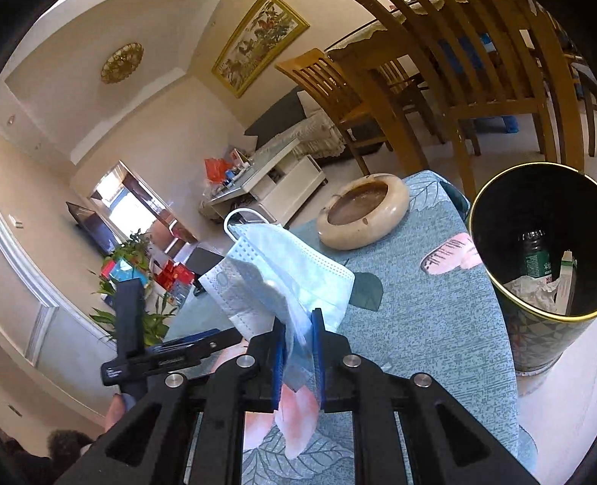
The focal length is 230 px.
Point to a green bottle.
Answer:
(537, 257)

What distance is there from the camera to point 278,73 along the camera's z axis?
2.422 meters

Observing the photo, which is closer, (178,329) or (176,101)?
(178,329)

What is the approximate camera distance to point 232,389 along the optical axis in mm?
61

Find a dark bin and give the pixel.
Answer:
[528, 337]

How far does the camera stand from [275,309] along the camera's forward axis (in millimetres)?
116

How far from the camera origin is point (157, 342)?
65.6 centimetres

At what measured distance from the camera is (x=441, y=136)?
1.134 metres

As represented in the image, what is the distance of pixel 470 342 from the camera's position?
4.89 inches

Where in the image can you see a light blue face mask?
[285, 276]

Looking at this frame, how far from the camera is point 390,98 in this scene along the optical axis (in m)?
0.720

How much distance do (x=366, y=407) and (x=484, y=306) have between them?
14.9 cm

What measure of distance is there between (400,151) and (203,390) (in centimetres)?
100.8

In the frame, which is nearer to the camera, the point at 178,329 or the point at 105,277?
the point at 178,329

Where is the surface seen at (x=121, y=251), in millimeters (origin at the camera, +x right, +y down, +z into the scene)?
(-1037, 36, 1076)

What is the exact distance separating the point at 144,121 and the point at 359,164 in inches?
137.95

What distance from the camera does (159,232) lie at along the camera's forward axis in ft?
11.850

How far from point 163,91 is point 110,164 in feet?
4.959

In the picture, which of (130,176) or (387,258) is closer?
(387,258)

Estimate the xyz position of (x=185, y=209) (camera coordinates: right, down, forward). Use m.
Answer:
(-1.760, -0.535, 3.310)
